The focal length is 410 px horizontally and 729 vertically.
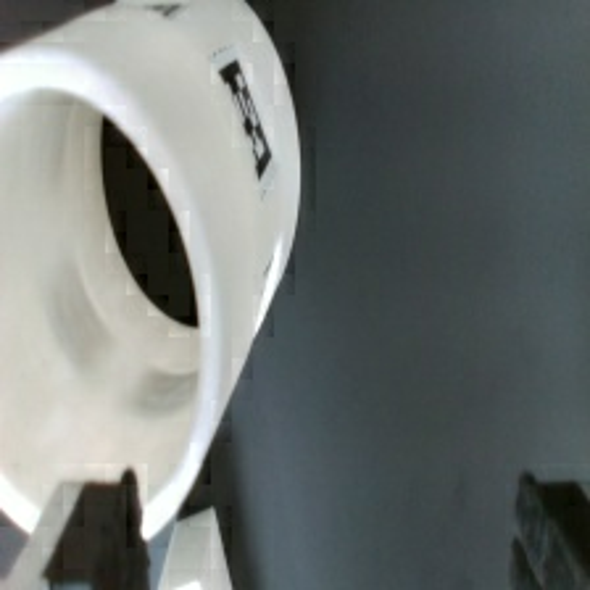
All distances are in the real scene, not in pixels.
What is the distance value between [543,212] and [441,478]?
0.08 metres

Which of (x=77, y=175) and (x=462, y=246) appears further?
(x=462, y=246)

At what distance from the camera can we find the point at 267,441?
0.20 m

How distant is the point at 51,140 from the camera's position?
123 mm

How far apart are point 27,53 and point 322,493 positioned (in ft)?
0.54

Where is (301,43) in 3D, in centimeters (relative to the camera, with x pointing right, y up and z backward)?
(0.1, 5.6, -16.8)

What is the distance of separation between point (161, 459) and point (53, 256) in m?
0.05

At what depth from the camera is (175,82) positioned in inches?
3.57

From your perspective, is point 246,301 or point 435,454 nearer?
point 246,301

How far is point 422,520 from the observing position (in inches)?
8.18

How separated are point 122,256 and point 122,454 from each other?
7.7 cm

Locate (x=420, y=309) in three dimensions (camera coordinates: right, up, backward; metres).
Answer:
(0.055, -0.005, -0.188)

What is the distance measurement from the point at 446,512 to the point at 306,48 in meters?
0.14

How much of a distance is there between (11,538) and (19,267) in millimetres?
143

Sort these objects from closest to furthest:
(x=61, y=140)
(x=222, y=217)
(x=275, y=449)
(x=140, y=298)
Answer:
(x=222, y=217) → (x=61, y=140) → (x=140, y=298) → (x=275, y=449)

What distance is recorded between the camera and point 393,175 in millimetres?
177

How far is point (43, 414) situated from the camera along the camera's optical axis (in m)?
0.11

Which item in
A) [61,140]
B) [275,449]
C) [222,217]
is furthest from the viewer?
[275,449]

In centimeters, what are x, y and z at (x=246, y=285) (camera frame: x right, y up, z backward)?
(-1.3, 0.1, -10.5)

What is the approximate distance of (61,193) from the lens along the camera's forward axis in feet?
0.45

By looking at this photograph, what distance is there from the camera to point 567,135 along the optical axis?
0.17 meters

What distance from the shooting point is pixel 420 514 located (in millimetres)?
207

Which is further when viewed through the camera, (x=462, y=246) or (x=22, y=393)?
(x=462, y=246)
